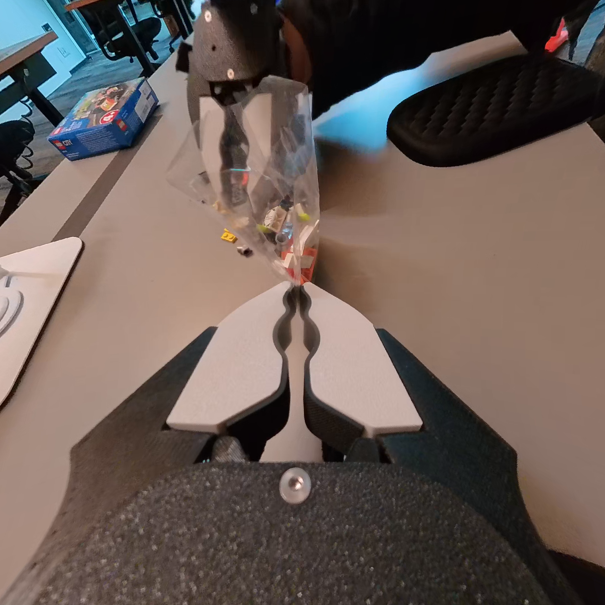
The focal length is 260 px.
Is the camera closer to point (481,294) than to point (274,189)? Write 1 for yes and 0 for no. 0
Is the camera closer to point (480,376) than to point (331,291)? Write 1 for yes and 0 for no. 1
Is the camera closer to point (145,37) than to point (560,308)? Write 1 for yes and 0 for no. 0
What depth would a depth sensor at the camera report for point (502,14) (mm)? Point (502,14) sits about 276 millimeters away.
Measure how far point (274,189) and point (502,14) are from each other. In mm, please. roughly 355 millimeters
